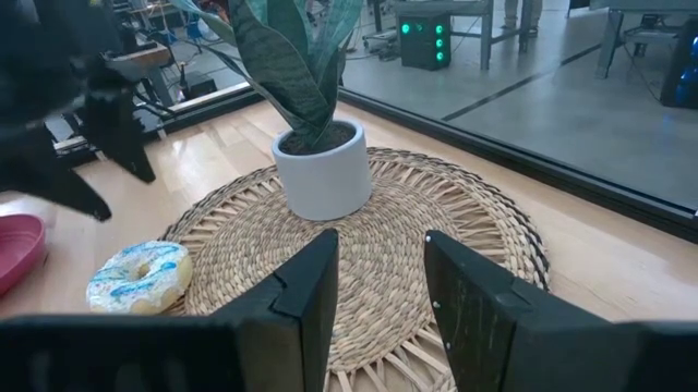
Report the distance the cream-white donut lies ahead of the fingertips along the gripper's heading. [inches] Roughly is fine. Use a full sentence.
Projected onto the approach axis, the distance from the fingertips to the cream-white donut comes to 6 inches.
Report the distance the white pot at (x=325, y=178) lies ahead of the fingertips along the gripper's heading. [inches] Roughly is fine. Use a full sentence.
Projected onto the approach axis, the distance from the fingertips to the white pot comes to 9 inches.
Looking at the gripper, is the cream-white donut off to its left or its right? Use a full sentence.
Compared with the jaws, the cream-white donut is off to the left.
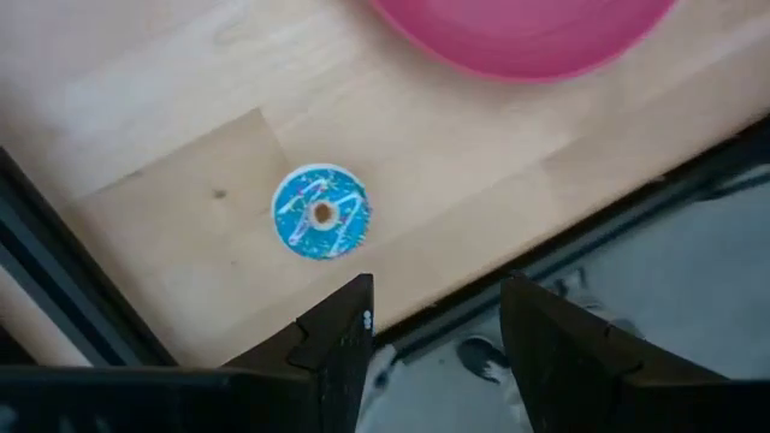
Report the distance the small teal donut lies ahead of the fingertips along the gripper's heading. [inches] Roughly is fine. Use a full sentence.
Projected onto the approach axis, the distance from the fingertips to the small teal donut comes to 3 inches.
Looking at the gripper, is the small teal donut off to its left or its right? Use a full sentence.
Compared with the jaws, the small teal donut is off to the left.
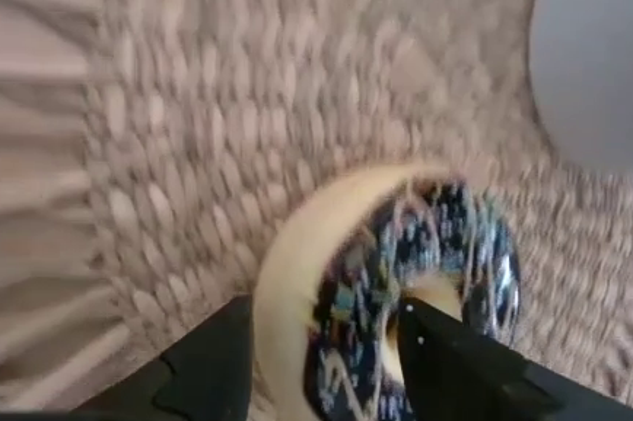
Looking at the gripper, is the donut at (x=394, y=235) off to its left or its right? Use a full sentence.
Compared with the jaws, the donut is off to the right.
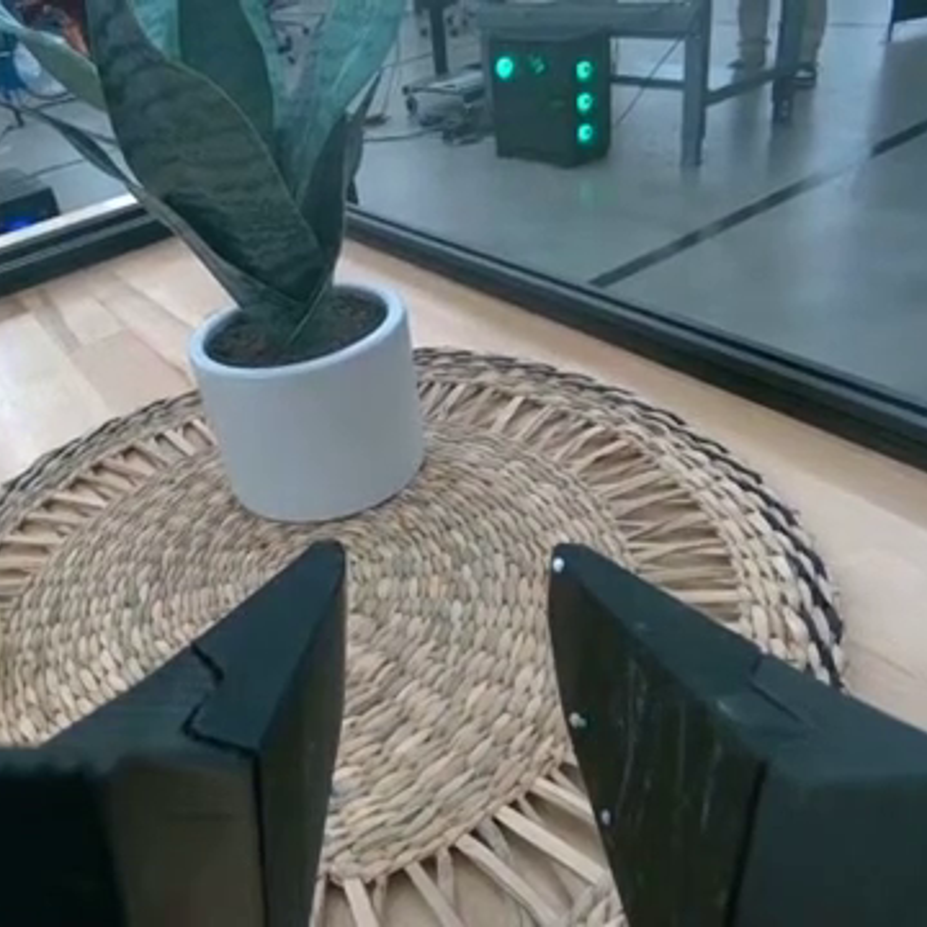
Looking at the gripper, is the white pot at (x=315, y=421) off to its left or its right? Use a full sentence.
Compared with the jaws, the white pot is off to the left.
